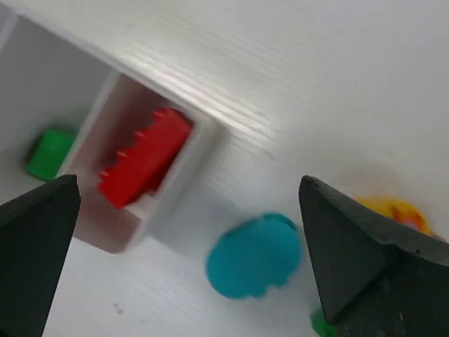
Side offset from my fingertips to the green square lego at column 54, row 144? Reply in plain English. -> Lining my fingers up with the green square lego at column 54, row 144 takes a sideways move of 4 inches to the left.
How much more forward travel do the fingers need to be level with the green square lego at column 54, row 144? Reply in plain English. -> Projected onto the approach axis, the distance from the fingertips to the green square lego at column 54, row 144 comes to 3 inches.
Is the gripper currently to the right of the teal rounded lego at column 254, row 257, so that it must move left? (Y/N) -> N
